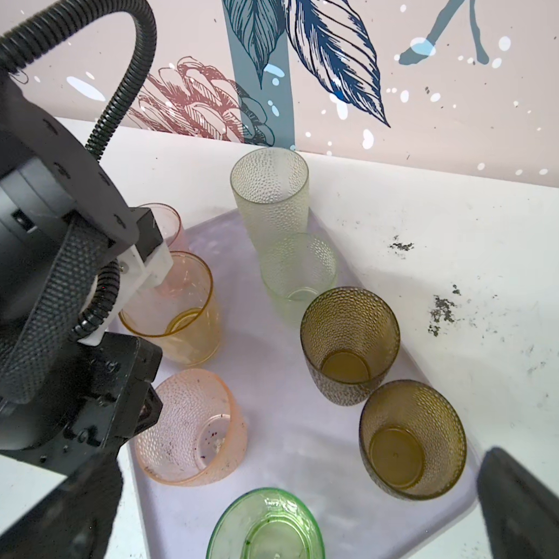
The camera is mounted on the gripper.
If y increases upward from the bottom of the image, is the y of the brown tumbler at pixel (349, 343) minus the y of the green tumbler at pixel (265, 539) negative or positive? Positive.
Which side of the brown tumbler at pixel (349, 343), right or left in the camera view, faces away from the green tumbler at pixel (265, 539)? Right.
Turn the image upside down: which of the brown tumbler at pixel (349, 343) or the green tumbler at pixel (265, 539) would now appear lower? The brown tumbler.
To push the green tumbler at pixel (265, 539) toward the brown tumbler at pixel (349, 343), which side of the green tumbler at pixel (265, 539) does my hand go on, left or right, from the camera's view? Left.
